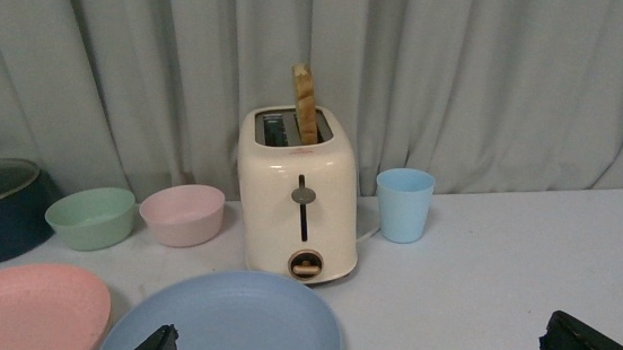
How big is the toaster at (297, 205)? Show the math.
Physical size ≈ 18.9 cm
Edges: (297, 124), (297, 279)
Apparent size = 279 - 124 = 155 px
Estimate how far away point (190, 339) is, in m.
0.461
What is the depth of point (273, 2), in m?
0.560
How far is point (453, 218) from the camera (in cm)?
67.1
